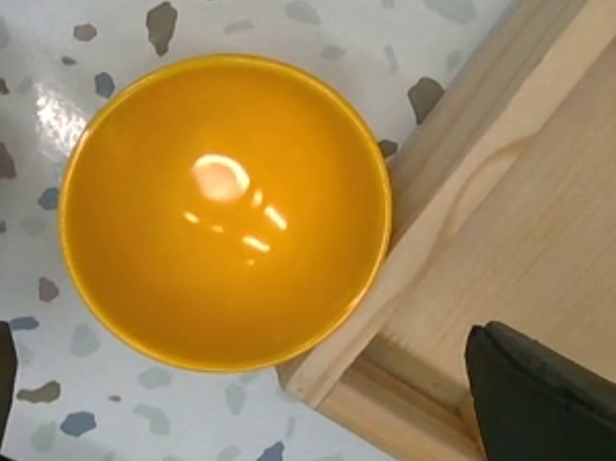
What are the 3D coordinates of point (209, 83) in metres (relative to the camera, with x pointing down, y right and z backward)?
(-0.048, -0.033, -0.266)

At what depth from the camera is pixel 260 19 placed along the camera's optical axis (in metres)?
0.305

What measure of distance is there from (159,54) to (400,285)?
0.124m

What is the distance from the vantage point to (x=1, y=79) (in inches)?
11.69

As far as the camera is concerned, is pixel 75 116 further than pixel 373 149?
Yes

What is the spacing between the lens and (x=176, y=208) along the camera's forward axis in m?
0.298

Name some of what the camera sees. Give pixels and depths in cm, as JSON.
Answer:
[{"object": "orange bowl", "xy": [225, 206], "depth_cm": 30.3}]

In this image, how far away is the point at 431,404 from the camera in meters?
0.352

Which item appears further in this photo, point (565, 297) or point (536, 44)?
point (565, 297)

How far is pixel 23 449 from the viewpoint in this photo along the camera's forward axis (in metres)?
0.350

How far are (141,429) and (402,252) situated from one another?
0.151m

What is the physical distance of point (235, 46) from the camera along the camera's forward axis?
307 millimetres

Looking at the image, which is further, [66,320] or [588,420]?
[66,320]

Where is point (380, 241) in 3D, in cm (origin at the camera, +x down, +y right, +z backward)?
(0.4, 2.4, -27.8)

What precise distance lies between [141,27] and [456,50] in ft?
0.400

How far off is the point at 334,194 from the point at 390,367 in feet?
0.331

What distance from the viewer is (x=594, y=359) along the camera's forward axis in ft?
1.231

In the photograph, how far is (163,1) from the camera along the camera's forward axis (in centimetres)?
29.7
